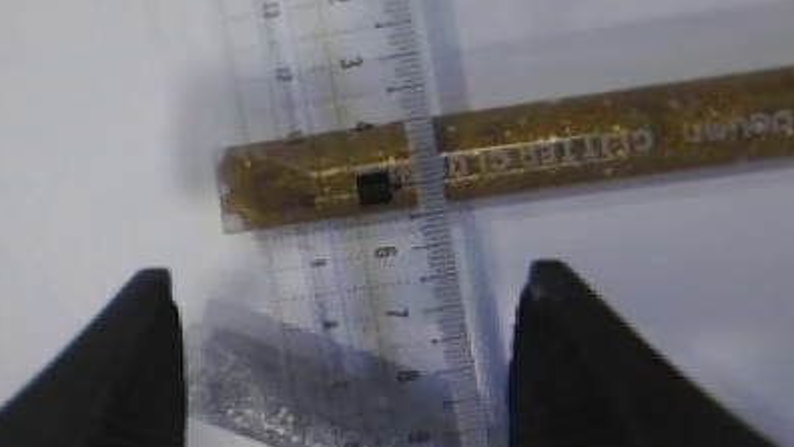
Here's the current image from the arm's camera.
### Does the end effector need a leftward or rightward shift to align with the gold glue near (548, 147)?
right

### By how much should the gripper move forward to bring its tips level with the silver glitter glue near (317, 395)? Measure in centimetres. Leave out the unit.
2.4

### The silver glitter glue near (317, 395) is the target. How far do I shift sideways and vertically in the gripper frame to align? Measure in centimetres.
0.3 to the left, 3.8 down

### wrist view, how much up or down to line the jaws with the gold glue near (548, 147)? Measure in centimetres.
0.2 up

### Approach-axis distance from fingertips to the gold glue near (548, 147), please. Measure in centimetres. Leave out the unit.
3.3

